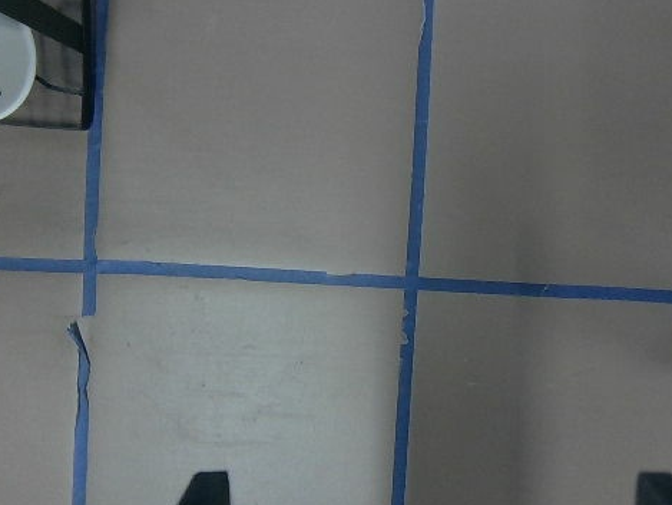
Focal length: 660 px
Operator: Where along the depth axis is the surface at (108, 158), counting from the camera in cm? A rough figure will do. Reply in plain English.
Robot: The depth of the surface at (108, 158) is 51 cm.
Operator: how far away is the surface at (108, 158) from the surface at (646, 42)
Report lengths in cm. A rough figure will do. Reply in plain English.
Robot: The straight-line distance between the surface at (646, 42) and the surface at (108, 158) is 41 cm.
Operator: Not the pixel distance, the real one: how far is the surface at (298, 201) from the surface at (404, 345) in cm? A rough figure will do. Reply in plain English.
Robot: The Euclidean distance from the surface at (298, 201) to the surface at (404, 345) measures 13 cm.
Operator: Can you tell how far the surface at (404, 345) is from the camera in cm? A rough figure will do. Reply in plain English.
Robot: Along the camera's viewing axis, the surface at (404, 345) is 50 cm out.
